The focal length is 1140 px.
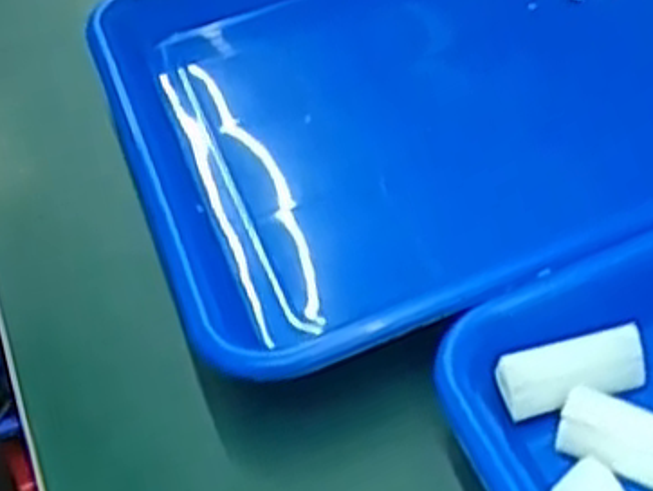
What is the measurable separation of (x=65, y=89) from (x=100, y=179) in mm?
69

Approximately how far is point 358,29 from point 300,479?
235 mm

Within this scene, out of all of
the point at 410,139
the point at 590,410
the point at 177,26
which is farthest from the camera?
the point at 177,26

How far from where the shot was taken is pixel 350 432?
37.9cm

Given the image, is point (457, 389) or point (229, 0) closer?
point (457, 389)

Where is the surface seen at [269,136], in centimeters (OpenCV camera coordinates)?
(-2.4, -4.6, 48.2)

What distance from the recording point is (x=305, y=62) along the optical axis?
20.41 inches

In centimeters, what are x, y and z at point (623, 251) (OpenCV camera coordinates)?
(9.9, 0.2, 37.4)

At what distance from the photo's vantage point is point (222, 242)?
45.1 cm

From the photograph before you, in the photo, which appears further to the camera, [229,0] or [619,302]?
[229,0]

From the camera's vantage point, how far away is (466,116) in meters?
0.47

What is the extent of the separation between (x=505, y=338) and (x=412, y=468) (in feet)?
0.17

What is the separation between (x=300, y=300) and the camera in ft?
1.33

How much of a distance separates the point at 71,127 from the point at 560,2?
45.9cm

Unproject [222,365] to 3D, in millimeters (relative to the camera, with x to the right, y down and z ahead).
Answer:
(-33, 38, 375)

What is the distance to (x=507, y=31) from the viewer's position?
0.50 metres

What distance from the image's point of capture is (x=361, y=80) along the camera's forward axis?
0.50 m

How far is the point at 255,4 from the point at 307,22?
0.087 feet

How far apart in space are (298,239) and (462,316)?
8.6cm

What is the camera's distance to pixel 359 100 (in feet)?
1.60

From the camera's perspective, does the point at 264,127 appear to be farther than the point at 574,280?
Yes

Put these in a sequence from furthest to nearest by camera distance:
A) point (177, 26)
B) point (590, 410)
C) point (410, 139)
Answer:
point (177, 26), point (410, 139), point (590, 410)

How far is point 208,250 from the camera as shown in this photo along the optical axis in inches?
17.17
